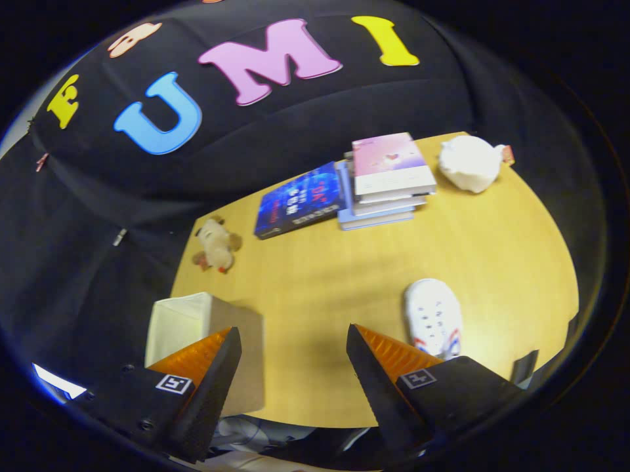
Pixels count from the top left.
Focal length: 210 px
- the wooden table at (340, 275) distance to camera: 42 cm
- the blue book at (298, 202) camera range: 54 cm
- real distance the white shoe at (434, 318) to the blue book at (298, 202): 42 cm
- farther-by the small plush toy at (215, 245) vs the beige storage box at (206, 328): 31 cm
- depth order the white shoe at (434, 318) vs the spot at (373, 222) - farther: the spot at (373, 222)
